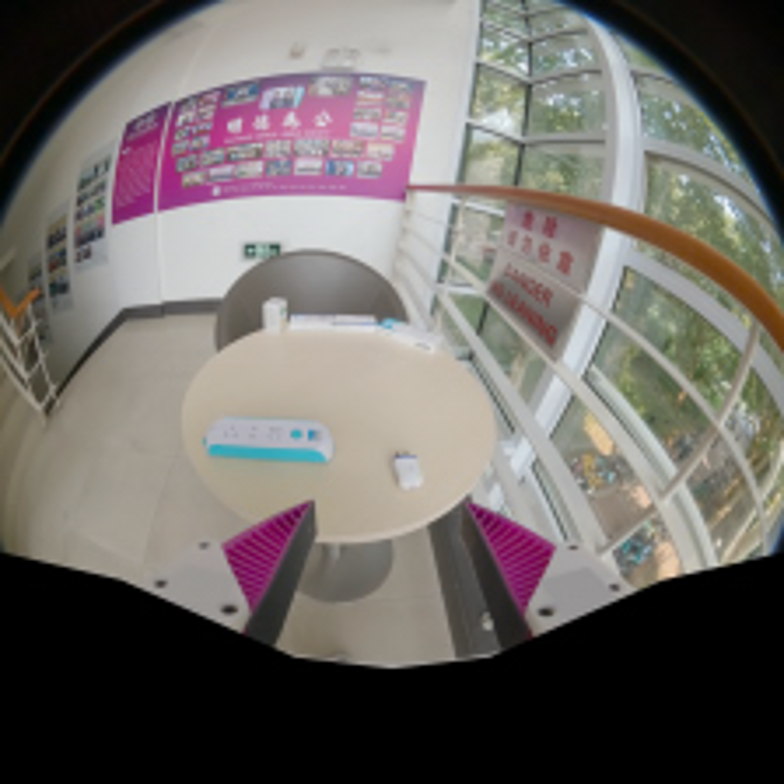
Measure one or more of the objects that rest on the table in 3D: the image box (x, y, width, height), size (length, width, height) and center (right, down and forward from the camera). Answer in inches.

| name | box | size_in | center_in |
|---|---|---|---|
| white blue power strip | [203, 416, 129, 46] | [7.5, 2.3, 1.2] | [-7.1, 2.9, 16.2] |

